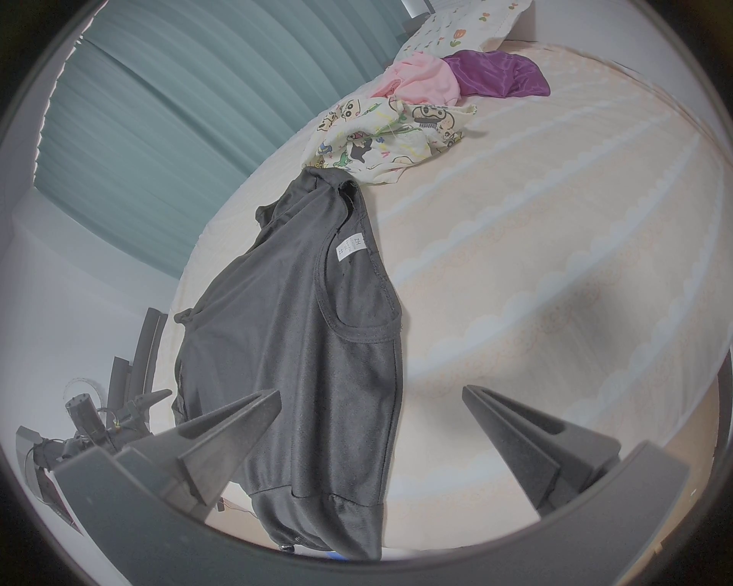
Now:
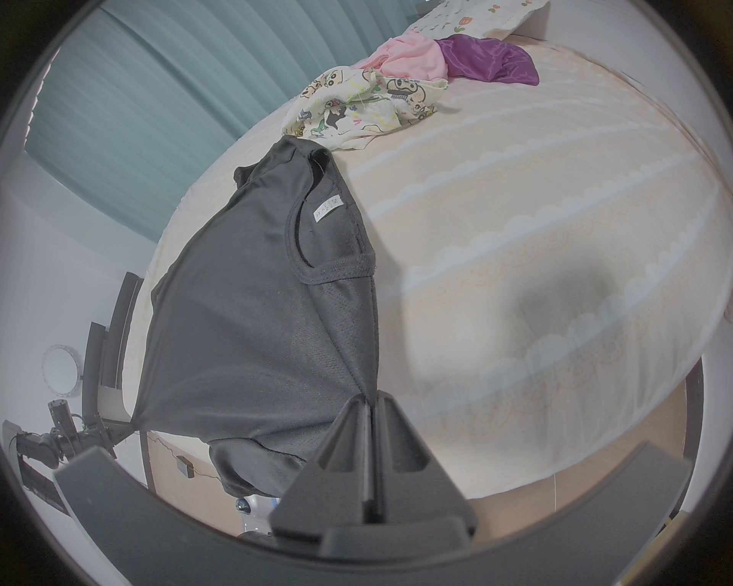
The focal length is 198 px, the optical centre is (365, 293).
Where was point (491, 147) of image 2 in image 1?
[532, 174]
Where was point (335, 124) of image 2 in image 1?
[361, 157]
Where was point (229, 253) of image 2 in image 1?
[264, 300]
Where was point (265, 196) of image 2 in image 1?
[293, 233]
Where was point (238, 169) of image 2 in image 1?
[259, 209]
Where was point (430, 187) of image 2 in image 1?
[482, 226]
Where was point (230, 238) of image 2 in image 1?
[262, 283]
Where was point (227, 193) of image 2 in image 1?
[250, 233]
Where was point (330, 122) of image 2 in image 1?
[355, 155]
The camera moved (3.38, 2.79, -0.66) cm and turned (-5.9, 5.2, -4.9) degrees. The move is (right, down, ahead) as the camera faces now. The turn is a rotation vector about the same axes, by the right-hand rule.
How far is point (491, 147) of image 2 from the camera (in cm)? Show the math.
Same point in image 1: (532, 174)
Lens distortion: too large to triangulate
Estimated depth ≈ 14.4 cm
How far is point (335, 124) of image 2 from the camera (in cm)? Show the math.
Same point in image 1: (361, 157)
Lens distortion: too large to triangulate
Estimated depth ≈ 23.1 cm
